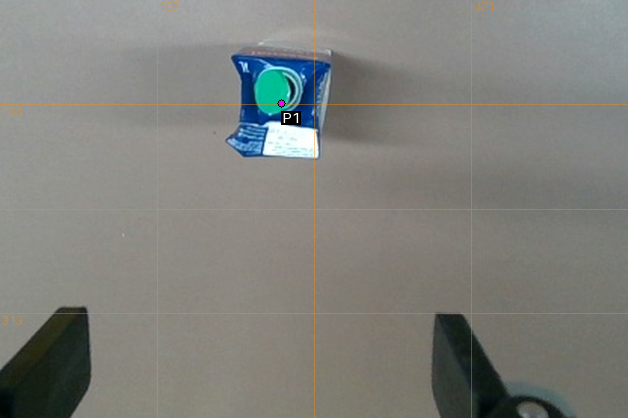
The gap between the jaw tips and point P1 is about 24.7 centimeters.
